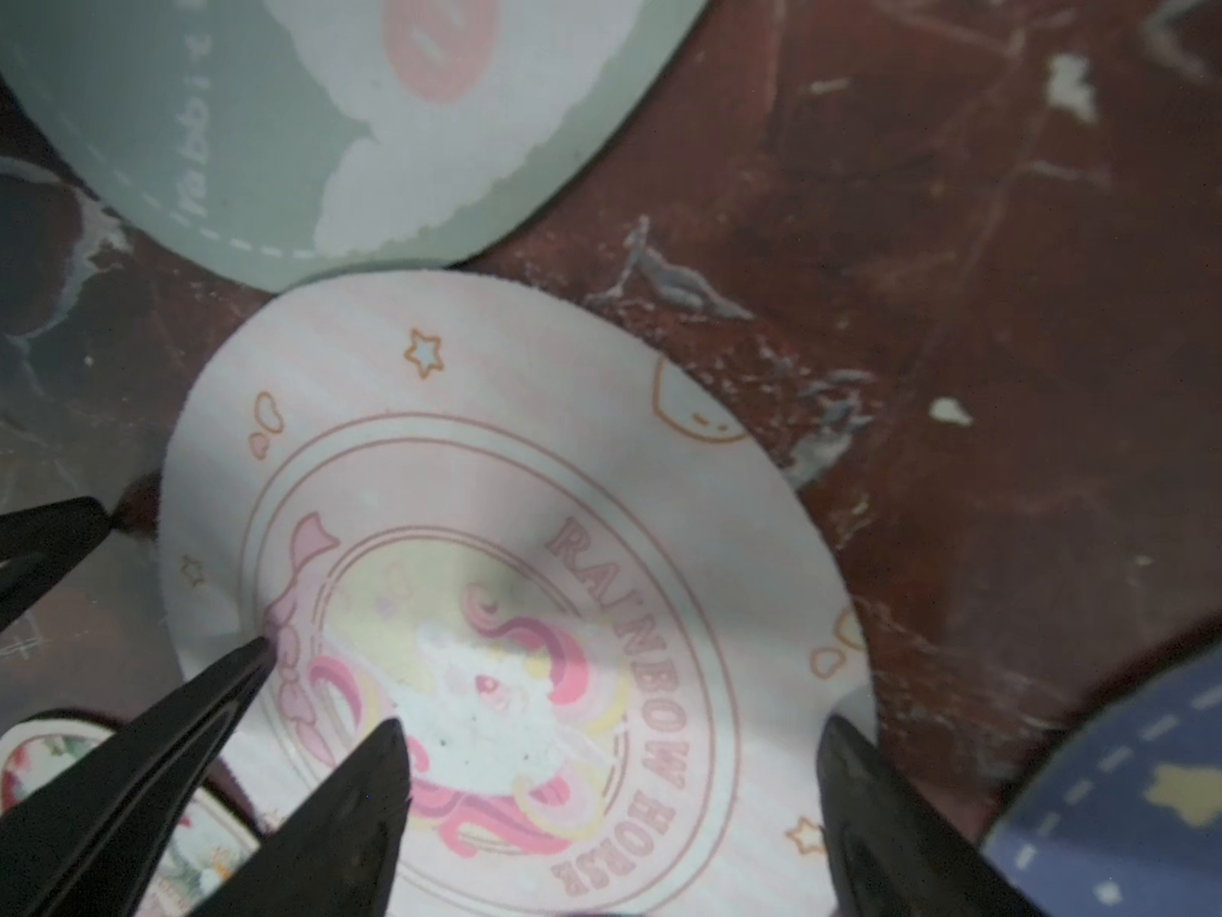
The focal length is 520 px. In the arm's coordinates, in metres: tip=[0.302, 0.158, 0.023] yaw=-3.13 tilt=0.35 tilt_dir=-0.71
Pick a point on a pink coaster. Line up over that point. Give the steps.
Pink coaster: at (523, 555)
Going straight down, the gripper lands at: (629, 693)
Gap right in the image ≈ -0.023 m
Gap up in the image ≈ 0.027 m
Image right, in the arm's axes = (cos(yaw), sin(yaw)) = (cos(-3.13), sin(-3.13)) = (-1.000, -0.012)
Image up, in the arm's axes = (-sin(yaw), cos(yaw)) = (0.012, -1.000)
Move = gap right × image right + gap up × image up = -0.023 × (-1.000, -0.012) + 0.027 × (0.012, -1.000) = (0.023, -0.027) m
Goal = tip + move = (0.302, 0.158) + (0.023, -0.027) = (0.325, 0.131) m
Length of the move = √(0.023² + (-0.027)²) = 0.035 m
Lined up before the move (within 0.02 m)? 0.035 ≥ 0.02, so no
